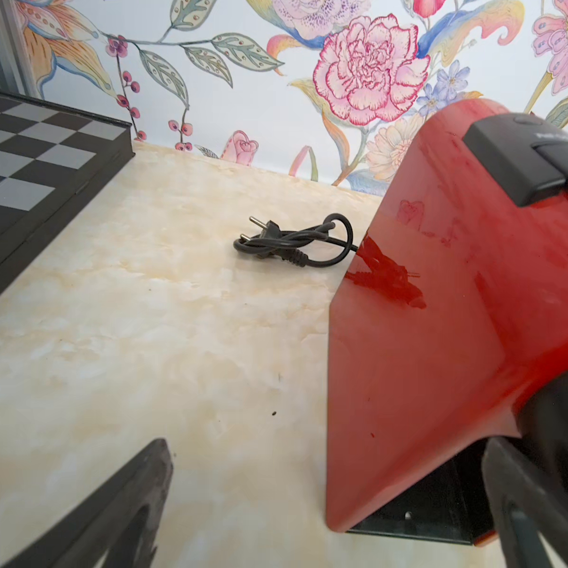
How far are the fingers' ends from the red coffee machine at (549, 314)? In centimetres, please. Tell me briefly.
Answer: Close to 7.5 cm.
